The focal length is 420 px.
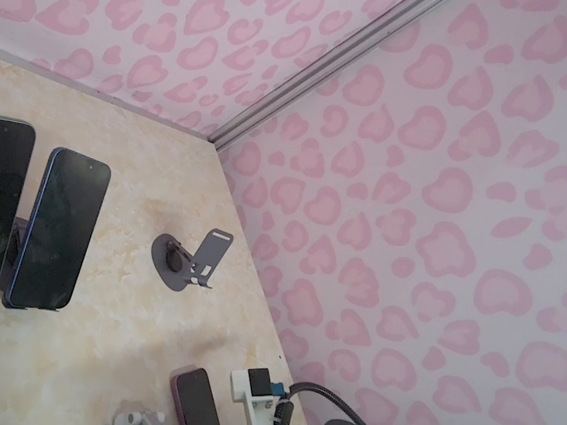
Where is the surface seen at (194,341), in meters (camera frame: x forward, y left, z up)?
(0.587, 0.130, -0.174)

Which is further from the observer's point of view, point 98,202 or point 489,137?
point 489,137

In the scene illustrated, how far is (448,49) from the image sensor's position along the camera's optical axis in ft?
2.69

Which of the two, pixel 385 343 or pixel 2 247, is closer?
pixel 2 247

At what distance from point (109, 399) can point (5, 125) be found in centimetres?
29.3

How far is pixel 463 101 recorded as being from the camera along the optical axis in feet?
2.65

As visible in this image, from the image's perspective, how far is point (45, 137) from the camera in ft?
1.56

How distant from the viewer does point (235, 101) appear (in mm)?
866

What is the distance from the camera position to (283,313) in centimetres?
89.6

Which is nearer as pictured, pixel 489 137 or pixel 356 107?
pixel 489 137

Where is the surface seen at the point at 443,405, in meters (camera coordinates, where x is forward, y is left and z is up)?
(0.786, -0.250, -0.300)

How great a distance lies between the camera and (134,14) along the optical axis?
55.5cm

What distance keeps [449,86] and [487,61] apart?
59mm

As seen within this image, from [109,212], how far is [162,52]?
0.27 metres

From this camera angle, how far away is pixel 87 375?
404 mm

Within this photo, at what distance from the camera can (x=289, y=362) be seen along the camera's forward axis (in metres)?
0.88

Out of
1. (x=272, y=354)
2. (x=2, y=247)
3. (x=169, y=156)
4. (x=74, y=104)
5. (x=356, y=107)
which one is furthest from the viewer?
(x=356, y=107)

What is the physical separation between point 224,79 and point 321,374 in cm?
56.1

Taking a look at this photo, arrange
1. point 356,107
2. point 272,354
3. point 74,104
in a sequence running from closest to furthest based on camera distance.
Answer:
point 74,104
point 272,354
point 356,107

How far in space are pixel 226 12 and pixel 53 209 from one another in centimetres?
42.4

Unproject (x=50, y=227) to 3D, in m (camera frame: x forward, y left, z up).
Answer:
(0.349, 0.215, -0.013)

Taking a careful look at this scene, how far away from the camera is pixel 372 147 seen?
0.86 m

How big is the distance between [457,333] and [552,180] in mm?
256
